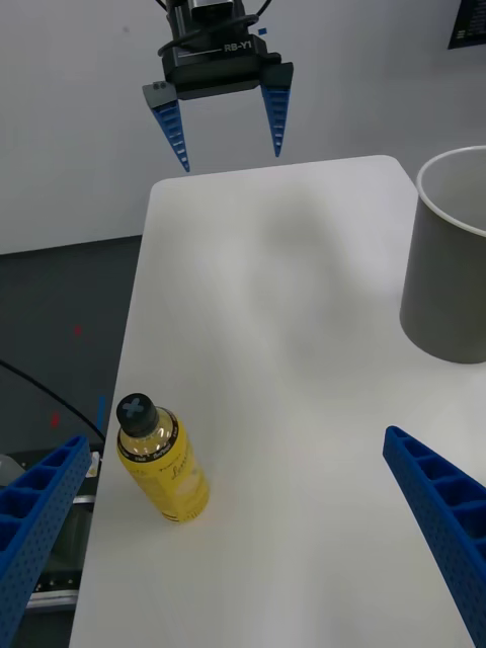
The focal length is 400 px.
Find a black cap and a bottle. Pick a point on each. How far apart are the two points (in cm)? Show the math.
Black cap: pixel (134, 415), depth ≈ 31.9 cm
Bottle: pixel (157, 451), depth ≈ 33.7 cm
Offset in the image plane ≈ 3.7 cm
Depth offset = 33.7 - 31.9 = 1.8 cm
Total distance = sqrt(offset in the image plane^2 + depth offset^2) = sqrt(3.7^2 + 1.8^2) = 4.1 cm
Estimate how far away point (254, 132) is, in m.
1.698
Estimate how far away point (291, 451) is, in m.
0.499
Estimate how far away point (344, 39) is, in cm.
148.1
